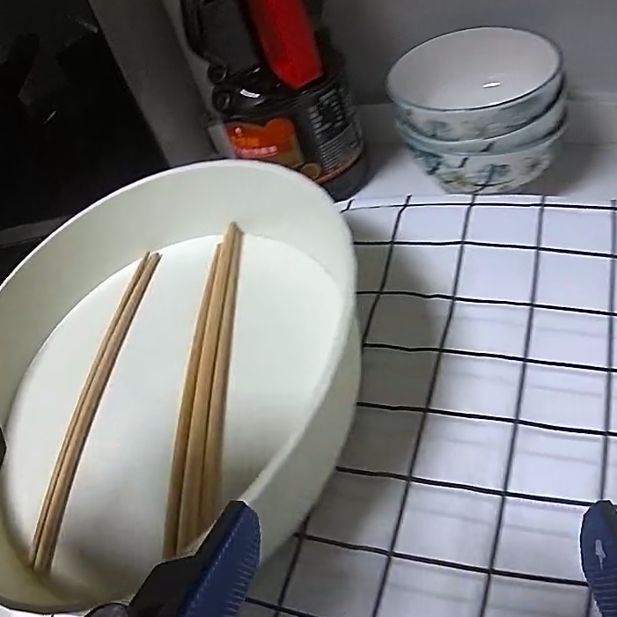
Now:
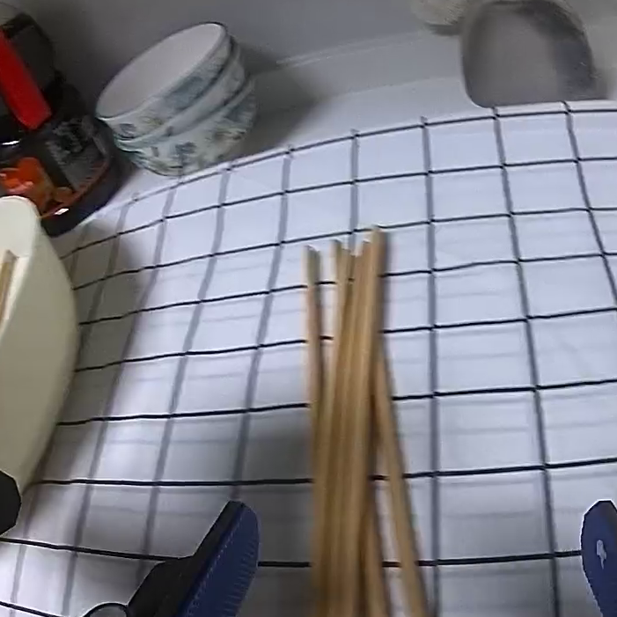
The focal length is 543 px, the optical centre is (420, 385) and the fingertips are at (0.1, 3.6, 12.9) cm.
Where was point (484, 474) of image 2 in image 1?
out of view
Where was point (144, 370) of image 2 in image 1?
[458, 428]
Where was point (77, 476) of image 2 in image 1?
[377, 543]
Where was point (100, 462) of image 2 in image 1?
[408, 532]
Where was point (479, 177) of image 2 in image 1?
out of view
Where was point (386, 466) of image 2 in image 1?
out of view
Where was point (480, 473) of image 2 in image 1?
out of view
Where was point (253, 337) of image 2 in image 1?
[597, 420]
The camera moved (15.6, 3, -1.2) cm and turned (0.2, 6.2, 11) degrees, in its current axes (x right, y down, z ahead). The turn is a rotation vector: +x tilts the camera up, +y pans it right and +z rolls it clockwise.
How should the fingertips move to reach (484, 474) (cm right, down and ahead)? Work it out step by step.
In image 1: out of view, so can't triangulate
Depth by eye ≈ 22.9 cm
Right of the camera = (x - centre x) × depth / focal length = (484 - 420) × 22.9 / 543 = 2.7 cm
Down from the camera = (y - centre y) × depth / focal length = (474 - 385) × 22.9 / 543 = 3.8 cm
Offset = (right, down, depth) - fingertips = (2.7, 3.8, 22.9) - (0.1, 3.6, 12.9) = (2.6, 0.2, 10.0) cm
Would closing now pinch that exact spot? no
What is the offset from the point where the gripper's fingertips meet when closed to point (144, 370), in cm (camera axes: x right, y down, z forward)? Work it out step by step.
In image 1: (458, 428)
Lens distortion: too large to triangulate
Depth by eye ≈ 29.0 cm
Right of the camera ≈ -16.2 cm
Down from the camera ≈ -0.9 cm
Offset = (right, down, depth) - fingertips = (-16.2, -0.9, 29.0) - (0.1, 3.6, 12.9) = (-16.3, -4.5, 16.1) cm
Would closing now pinch that exact spot? no
